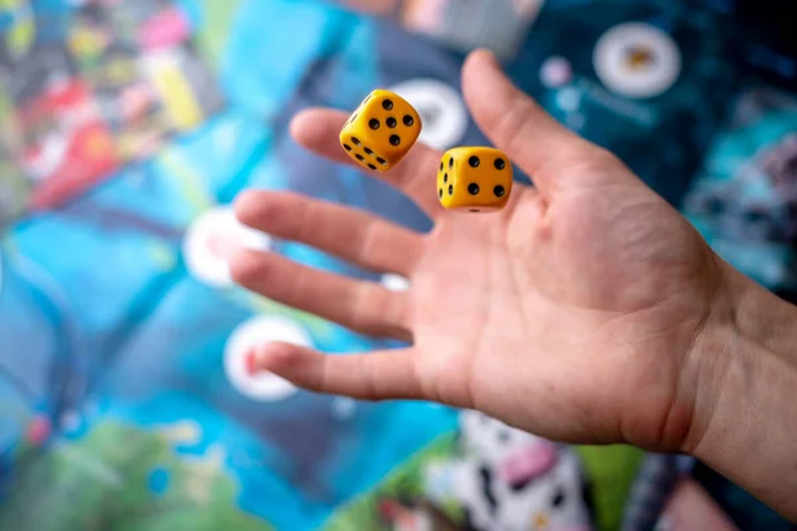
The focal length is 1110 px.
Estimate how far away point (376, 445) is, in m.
0.385
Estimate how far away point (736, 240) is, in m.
0.387
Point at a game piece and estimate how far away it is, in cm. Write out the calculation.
Location: (381, 130)
Opposite edges: (355, 159), (407, 102)
Apparent span = sqrt((407 - 355)**2 + (159 - 102)**2) = 77 px
Physical span ~ 2.0 cm
Depth = focal length * physical span / apparent span = 1110 * 2.0 / 77 = 28.8 cm
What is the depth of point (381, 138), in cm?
28.5
